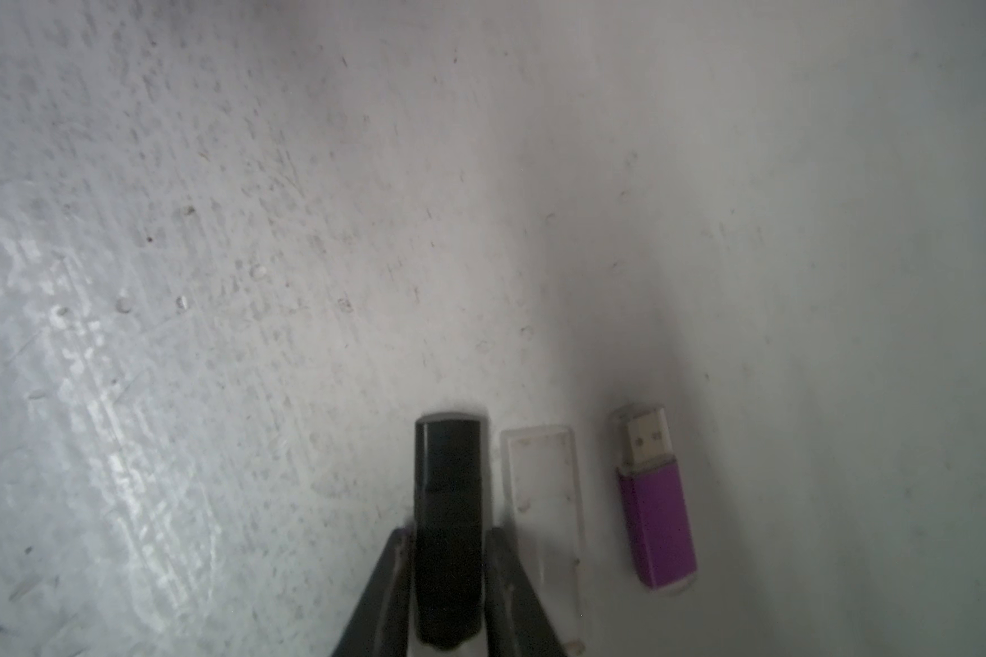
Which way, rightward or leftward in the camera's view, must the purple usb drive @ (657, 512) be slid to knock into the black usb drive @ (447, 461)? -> leftward
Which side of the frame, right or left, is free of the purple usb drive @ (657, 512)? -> left
